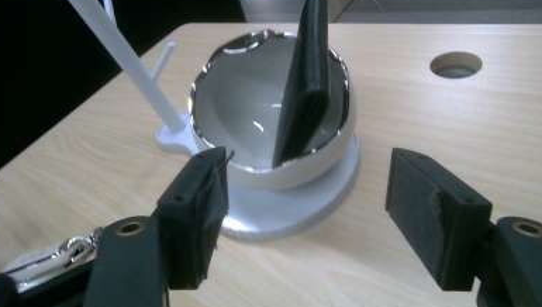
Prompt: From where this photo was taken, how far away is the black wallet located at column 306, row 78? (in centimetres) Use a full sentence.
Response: From the viewpoint of this photo, the black wallet located at column 306, row 78 is 16.6cm away.

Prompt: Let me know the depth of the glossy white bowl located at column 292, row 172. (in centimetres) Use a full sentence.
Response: Measured from the camera, the glossy white bowl located at column 292, row 172 is 21.7cm away.

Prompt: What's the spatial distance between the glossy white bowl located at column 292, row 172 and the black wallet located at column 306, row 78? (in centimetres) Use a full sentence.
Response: Measured point to point, the glossy white bowl located at column 292, row 172 and the black wallet located at column 306, row 78 are 7.5cm apart.

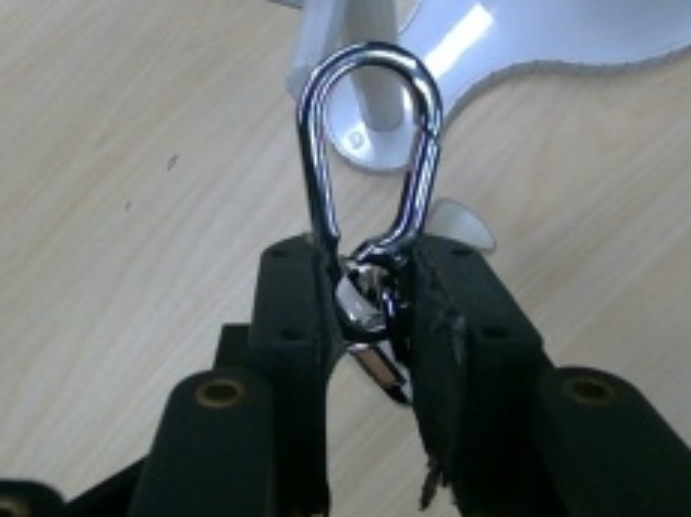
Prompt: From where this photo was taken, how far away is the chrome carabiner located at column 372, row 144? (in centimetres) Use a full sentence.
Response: From the viewpoint of this photo, the chrome carabiner located at column 372, row 144 is 31.1cm away.

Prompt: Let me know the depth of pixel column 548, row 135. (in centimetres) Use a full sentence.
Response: Measured from the camera, pixel column 548, row 135 is 31.6cm away.

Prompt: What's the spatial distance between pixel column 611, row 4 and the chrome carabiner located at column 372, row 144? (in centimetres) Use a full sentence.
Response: Measured point to point, pixel column 611, row 4 and the chrome carabiner located at column 372, row 144 are 12.7cm apart.

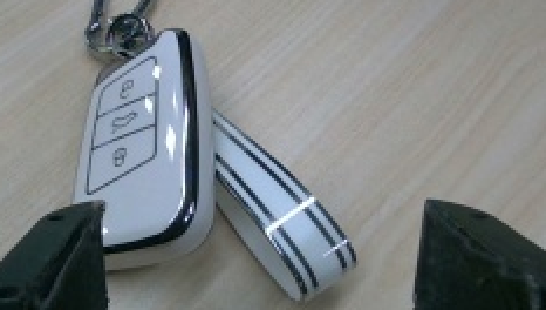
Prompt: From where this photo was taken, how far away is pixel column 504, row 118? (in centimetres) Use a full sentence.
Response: From the viewpoint of this photo, pixel column 504, row 118 is 17.9cm away.

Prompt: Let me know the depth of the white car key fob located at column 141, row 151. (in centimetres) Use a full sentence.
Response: Measured from the camera, the white car key fob located at column 141, row 151 is 13.0cm away.

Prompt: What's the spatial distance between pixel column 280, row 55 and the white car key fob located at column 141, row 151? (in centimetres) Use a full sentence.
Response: Measured point to point, pixel column 280, row 55 and the white car key fob located at column 141, row 151 are 7.1cm apart.

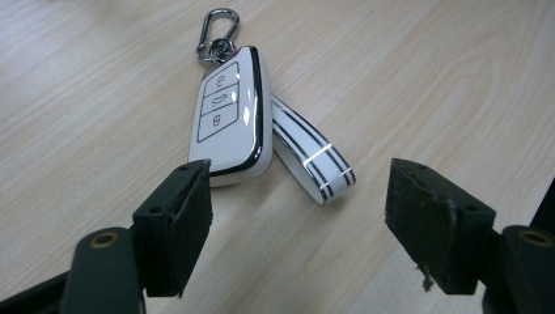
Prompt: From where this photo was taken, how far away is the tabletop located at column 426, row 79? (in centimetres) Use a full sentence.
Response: From the viewpoint of this photo, the tabletop located at column 426, row 79 is 16.9cm away.

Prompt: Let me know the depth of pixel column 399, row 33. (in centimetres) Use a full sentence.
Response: Measured from the camera, pixel column 399, row 33 is 18.3cm away.

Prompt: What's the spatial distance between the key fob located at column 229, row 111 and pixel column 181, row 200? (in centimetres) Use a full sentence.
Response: Measured point to point, the key fob located at column 229, row 111 and pixel column 181, row 200 are 6.2cm apart.

